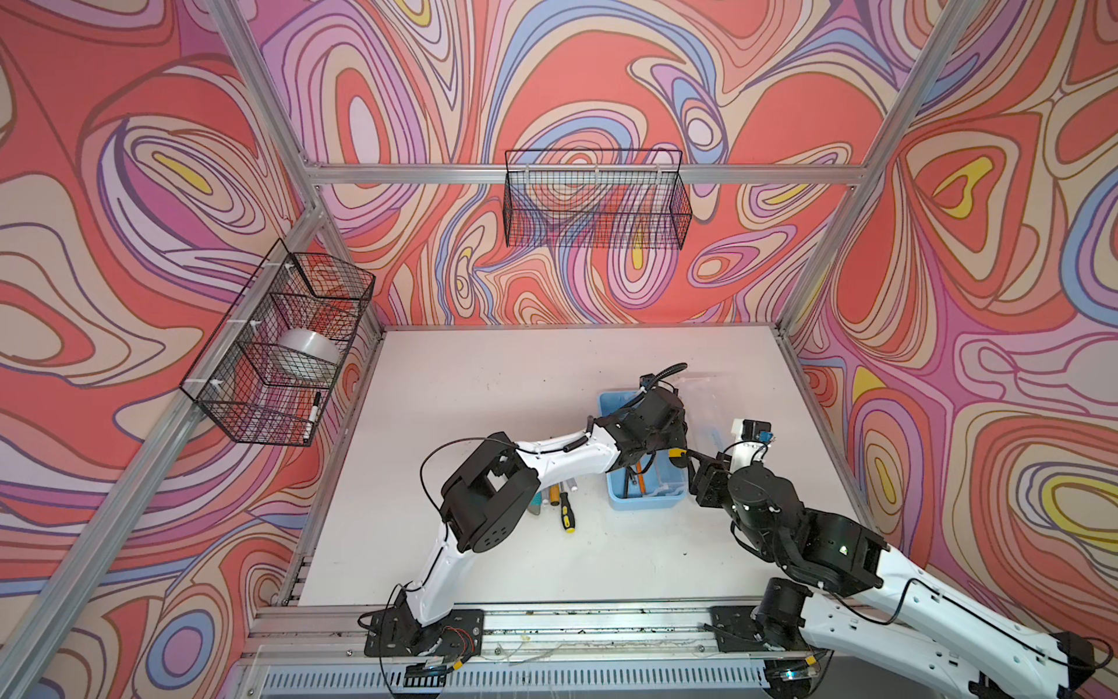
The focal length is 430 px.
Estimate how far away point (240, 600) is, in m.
0.732
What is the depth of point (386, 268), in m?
1.120
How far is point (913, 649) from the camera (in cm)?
54.1
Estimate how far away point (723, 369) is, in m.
1.147
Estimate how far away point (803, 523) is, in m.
0.531
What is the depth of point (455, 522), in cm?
55.5
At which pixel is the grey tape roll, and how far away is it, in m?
(309, 357), 0.712 m
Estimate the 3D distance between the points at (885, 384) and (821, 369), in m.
0.226
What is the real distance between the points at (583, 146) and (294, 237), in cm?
63.3
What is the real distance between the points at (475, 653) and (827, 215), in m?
1.193
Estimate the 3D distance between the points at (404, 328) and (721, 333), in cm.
94.2
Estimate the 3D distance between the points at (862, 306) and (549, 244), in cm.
72.6
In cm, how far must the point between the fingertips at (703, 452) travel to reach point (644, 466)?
12.0
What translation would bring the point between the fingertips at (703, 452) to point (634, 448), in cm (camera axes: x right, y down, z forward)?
-12.3, -1.5, -3.9
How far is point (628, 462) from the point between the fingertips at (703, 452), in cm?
14.0
